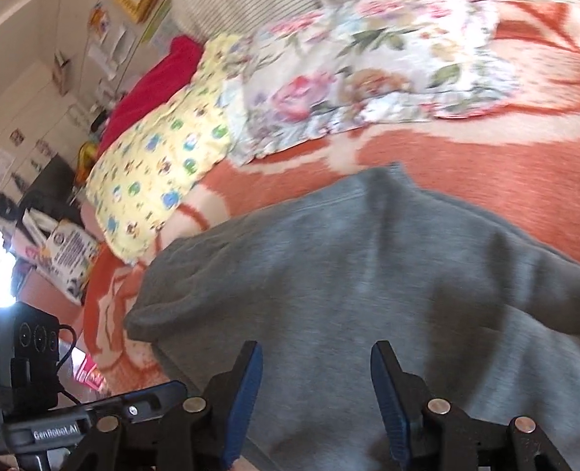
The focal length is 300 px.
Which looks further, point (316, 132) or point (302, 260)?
point (316, 132)

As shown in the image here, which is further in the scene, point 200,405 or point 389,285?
point 389,285

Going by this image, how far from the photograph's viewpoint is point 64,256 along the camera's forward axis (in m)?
1.29

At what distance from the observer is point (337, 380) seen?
18.3 cm

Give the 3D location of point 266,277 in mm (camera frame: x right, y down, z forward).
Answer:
(-21, 37, 264)

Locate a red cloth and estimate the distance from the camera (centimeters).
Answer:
(156, 84), 65.8 centimeters

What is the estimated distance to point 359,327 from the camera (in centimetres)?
19.2

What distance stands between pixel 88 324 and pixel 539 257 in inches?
31.91

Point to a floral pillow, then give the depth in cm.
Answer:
(368,59), 31.9 cm

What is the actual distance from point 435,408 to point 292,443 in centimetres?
15.4

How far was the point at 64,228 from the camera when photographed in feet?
4.28

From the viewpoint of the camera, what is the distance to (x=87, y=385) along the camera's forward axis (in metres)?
1.47

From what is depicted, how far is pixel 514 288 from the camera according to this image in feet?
0.46

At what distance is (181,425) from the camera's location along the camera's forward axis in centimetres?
6.4

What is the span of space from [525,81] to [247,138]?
43.5 cm

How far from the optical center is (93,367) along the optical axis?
148.7 centimetres

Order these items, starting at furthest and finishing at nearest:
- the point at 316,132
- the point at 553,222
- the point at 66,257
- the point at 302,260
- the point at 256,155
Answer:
the point at 66,257
the point at 256,155
the point at 316,132
the point at 302,260
the point at 553,222

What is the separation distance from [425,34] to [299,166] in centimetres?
23.5

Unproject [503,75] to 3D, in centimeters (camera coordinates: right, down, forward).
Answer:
(23.6, -19.5, 24.9)

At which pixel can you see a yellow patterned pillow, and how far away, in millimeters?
(156, 157), 499 millimeters
